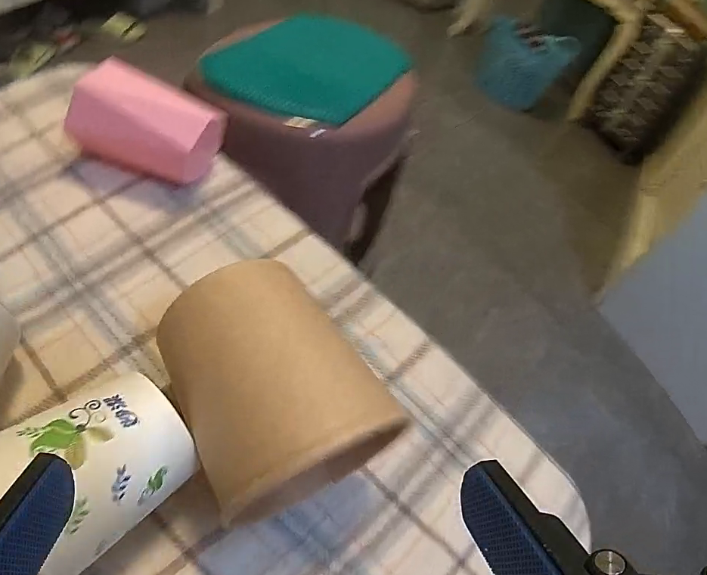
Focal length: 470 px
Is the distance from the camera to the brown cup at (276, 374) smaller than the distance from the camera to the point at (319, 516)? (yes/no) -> yes
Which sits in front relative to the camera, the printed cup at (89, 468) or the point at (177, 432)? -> the printed cup at (89, 468)
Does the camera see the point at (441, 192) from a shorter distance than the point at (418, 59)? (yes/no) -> yes
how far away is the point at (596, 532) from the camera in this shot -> 0.830 m
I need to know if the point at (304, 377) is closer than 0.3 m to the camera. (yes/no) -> yes
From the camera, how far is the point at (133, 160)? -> 0.280 m
